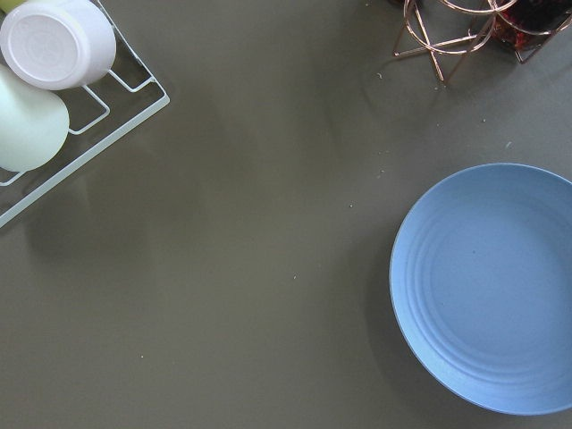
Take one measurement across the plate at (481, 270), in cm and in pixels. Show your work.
True size ≈ 21.6 cm
Edge pixels: (480, 165), (480, 406)
Apparent size = 406 − 165 = 241 px
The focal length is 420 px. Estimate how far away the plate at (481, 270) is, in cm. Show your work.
Depth = focal length × true size ÷ apparent size = 420 × 21.6 ÷ 241 = 37.6 cm
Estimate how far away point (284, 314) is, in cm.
40.0
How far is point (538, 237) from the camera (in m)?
0.40
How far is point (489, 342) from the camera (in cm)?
38.8
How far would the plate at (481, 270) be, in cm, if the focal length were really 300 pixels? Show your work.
Depth = focal length × true size ÷ apparent size = 300 × 21.6 ÷ 241 = 26.9 cm
